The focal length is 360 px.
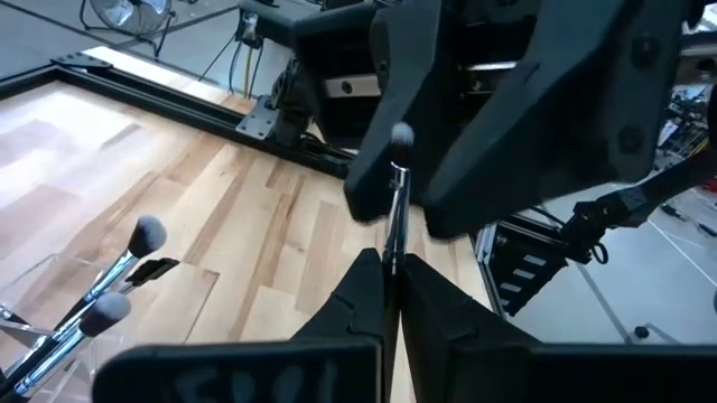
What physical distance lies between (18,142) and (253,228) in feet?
0.985

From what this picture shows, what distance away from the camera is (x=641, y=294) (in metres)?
2.580

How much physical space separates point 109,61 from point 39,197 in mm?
402

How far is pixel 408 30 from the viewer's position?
12.0cm

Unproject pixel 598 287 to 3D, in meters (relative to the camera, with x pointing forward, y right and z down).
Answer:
(2.443, 1.613, 0.555)

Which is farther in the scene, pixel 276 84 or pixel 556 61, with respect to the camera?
pixel 276 84

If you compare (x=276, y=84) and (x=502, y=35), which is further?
(x=276, y=84)

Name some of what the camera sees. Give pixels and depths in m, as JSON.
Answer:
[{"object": "brush", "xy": [394, 202], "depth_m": 0.091}]

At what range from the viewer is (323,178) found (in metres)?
0.640

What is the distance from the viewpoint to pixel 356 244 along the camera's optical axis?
20.90 inches

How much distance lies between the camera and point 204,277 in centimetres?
38.6

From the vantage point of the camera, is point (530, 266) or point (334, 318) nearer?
point (334, 318)

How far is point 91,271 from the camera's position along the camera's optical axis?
34.4 cm

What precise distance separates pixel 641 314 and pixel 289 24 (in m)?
2.769

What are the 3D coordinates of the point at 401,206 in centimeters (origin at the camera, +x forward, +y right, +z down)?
(9.1, 1.0, 0.0)

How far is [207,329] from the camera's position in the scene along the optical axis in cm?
34.2

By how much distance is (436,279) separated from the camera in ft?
0.283

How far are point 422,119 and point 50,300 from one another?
36.7 centimetres
